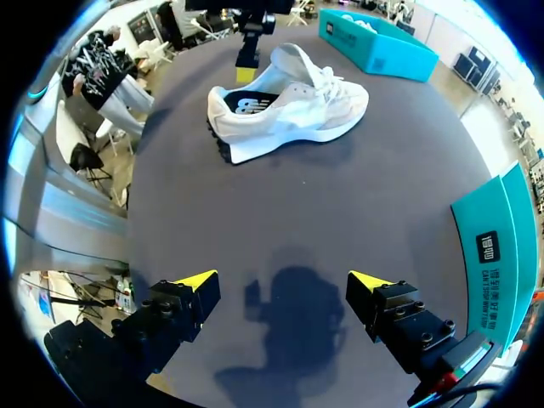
Operator: distance from camera to the surface at <418, 104> in centimetres? Number only.
Robot: 32.2
Operator: Which is more close to camera, the surface at <293, 266> or the surface at <242, 170>?
Robot: surface at <293, 266>
Operator: How far away from the viewer does the surface at <227, 178> sit in centimetres? Number only.
Robot: 27.8
